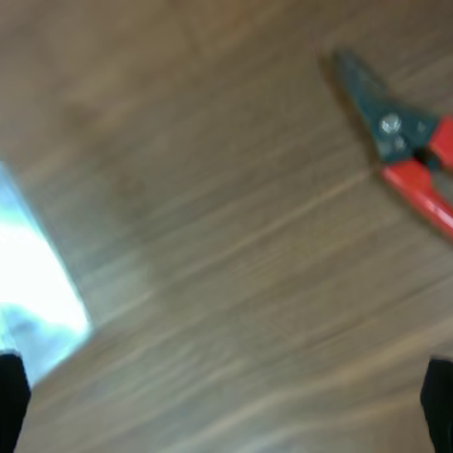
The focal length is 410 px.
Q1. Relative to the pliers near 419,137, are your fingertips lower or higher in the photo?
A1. Lower

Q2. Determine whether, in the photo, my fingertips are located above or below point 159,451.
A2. Above

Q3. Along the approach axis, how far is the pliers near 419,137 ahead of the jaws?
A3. About 6.9 inches

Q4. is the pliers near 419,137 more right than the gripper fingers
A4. Yes

